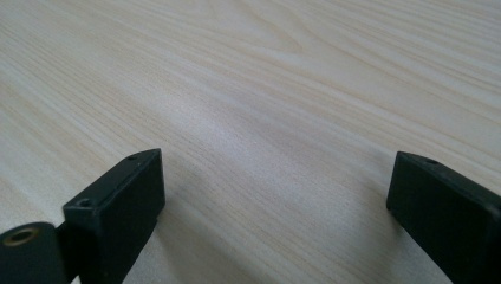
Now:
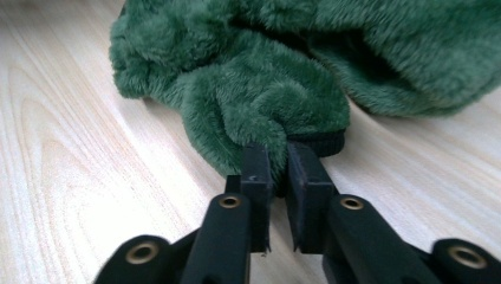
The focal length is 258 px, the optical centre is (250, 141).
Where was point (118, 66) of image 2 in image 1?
out of view
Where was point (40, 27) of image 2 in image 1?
out of view
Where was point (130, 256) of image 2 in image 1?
on the gripper
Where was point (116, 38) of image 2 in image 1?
out of view
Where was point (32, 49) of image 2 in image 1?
out of view
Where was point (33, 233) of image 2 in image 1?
out of view
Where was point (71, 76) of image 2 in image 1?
out of view
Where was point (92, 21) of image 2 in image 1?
out of view
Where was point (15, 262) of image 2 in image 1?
out of view
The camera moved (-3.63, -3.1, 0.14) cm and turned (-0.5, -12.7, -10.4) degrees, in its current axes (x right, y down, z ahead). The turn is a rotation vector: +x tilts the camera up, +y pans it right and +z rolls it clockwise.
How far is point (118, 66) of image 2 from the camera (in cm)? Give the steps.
In image 1: out of view, so can't triangulate
Depth ≈ 12.3 cm
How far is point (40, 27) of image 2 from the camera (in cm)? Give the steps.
In image 1: out of view, so can't triangulate
Depth ≈ 20.6 cm
